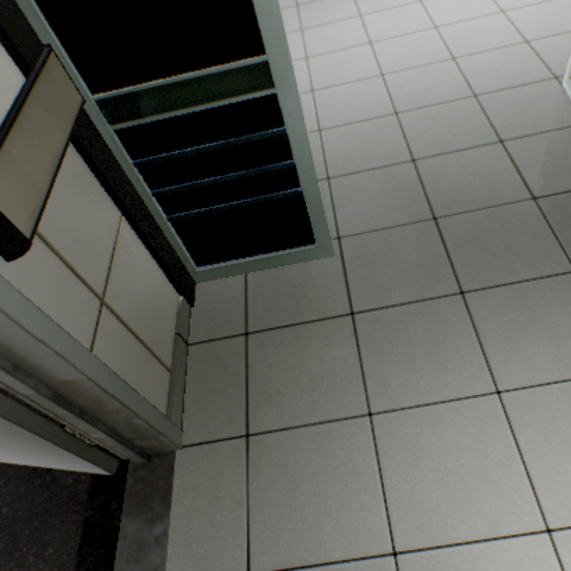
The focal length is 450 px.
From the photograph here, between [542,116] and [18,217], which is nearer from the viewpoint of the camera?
[18,217]

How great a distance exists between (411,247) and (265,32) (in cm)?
113

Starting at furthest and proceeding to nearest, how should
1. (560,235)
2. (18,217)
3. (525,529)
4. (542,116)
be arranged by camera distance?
(542,116) → (560,235) → (525,529) → (18,217)

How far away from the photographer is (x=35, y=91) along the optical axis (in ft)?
4.61

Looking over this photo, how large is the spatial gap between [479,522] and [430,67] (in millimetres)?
2946

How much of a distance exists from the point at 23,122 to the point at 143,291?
72 centimetres

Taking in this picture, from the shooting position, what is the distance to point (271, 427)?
1.76m

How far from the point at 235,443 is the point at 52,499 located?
76 cm

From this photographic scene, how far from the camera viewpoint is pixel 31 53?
147 cm

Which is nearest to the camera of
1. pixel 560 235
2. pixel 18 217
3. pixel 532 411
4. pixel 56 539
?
pixel 18 217

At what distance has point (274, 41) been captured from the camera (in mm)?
1542

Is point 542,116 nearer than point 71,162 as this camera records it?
No

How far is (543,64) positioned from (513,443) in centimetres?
258

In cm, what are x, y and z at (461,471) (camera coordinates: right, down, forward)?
(63, 66, 147)

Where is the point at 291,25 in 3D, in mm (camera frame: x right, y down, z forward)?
(80, -2185, 4107)

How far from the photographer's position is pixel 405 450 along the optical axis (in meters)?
1.57

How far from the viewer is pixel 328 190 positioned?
103 inches

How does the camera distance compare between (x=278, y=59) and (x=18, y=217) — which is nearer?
(x=18, y=217)

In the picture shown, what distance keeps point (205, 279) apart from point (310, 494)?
4.05ft

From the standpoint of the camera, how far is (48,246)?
53.7 inches

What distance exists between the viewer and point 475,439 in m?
1.53

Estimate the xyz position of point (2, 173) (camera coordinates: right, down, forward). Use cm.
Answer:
(-67, -26, 118)

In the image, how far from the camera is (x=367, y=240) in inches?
90.2
